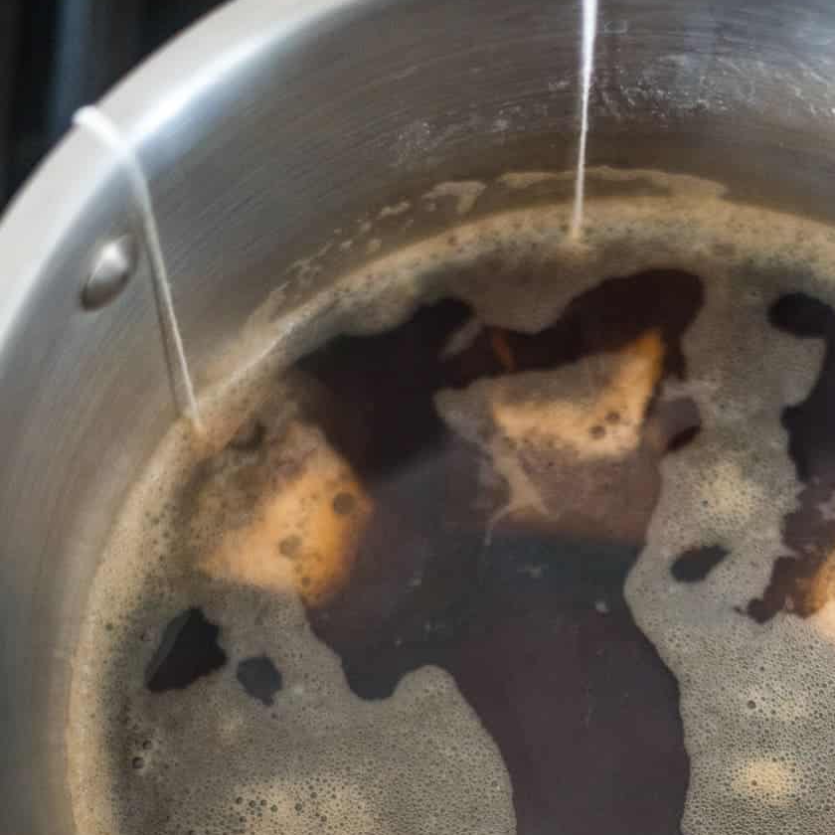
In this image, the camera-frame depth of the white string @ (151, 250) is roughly 18.7 inches.
